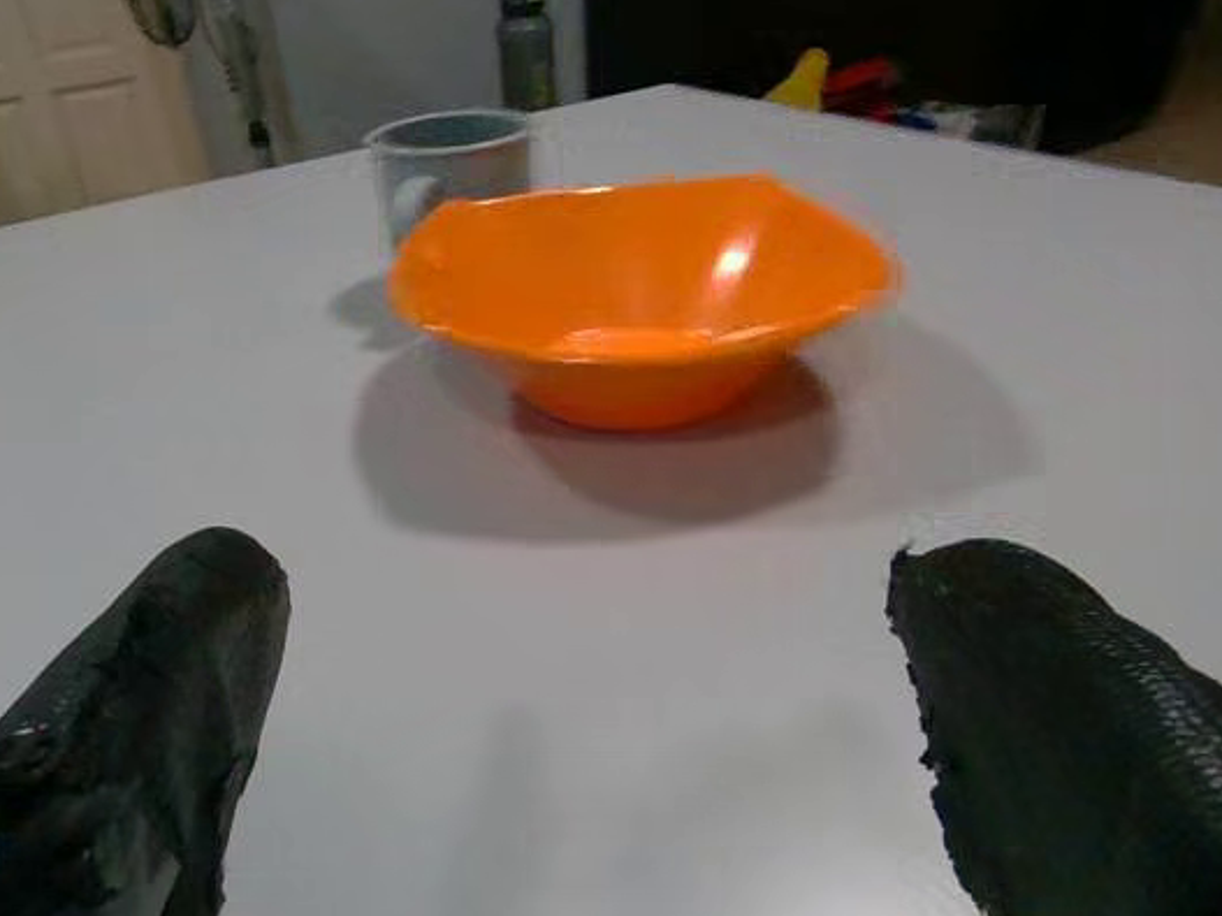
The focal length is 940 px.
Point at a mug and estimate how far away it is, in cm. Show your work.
Location: (451, 154)
Edge pixels: (379, 188), (529, 150)
Size in pixels = √((529 - 379)² + (188 - 150)²) = 155 px
Physical size ≈ 7.1 cm
Depth = focal length · physical size / size in pixels = 940 · 7.1 / 155 = 43.1 cm
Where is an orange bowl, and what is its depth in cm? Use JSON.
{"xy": [631, 304], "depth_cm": 40.9}
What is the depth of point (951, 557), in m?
0.093
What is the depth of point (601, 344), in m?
0.397
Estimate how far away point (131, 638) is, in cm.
7.1
